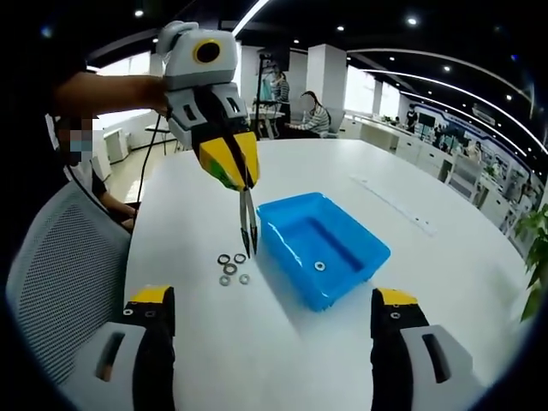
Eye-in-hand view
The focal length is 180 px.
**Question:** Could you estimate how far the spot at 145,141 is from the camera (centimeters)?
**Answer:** 324.3 centimeters

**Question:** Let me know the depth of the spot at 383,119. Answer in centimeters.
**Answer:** 401.7 centimeters

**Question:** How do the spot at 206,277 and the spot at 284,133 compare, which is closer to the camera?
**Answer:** the spot at 206,277

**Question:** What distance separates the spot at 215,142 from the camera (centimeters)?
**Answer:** 13.3 centimeters

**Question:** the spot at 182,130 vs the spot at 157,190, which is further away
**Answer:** the spot at 157,190

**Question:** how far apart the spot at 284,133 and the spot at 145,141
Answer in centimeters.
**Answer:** 334.4 centimeters

